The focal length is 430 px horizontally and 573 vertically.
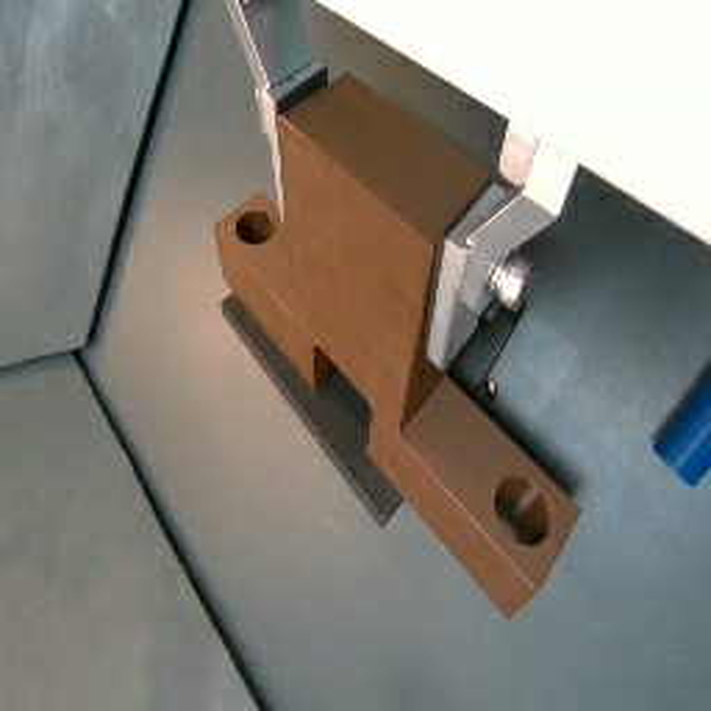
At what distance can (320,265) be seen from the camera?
0.149 meters

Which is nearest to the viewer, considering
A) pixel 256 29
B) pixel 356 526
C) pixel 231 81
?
pixel 256 29

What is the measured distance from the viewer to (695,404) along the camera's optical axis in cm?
14.5

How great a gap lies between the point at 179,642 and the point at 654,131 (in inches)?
12.25

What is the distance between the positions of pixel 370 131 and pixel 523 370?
0.343 feet

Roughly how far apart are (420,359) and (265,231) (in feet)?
0.394

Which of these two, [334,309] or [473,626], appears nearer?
[334,309]

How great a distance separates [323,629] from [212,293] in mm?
171

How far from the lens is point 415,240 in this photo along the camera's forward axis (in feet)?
0.362

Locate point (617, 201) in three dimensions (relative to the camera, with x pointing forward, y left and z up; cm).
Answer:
(16.6, -10.5, 4.5)

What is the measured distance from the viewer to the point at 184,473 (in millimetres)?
305

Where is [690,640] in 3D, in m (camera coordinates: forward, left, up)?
(0.157, -0.125, -0.078)

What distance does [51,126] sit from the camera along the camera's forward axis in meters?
0.301

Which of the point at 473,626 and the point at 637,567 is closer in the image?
the point at 637,567

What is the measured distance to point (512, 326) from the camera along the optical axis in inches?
7.17

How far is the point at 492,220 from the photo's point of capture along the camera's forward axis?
9.9cm

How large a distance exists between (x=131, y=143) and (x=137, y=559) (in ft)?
0.728

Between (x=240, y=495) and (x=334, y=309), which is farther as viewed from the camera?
(x=240, y=495)

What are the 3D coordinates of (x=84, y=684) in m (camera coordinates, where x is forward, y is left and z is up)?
(0.267, 0.164, -0.154)

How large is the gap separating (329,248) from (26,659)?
29.4 centimetres

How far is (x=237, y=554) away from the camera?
0.914 feet

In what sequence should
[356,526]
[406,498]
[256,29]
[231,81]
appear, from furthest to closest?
[231,81]
[356,526]
[406,498]
[256,29]

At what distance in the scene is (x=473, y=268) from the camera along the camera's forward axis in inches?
4.14
